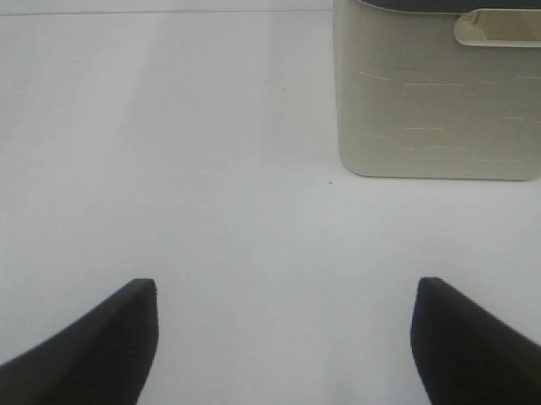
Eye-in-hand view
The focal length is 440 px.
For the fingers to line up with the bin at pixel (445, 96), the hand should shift 5.5 inches right.
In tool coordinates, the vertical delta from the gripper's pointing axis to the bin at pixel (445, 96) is 0.6 inches up.
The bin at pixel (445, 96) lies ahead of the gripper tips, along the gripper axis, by 10.7 inches.
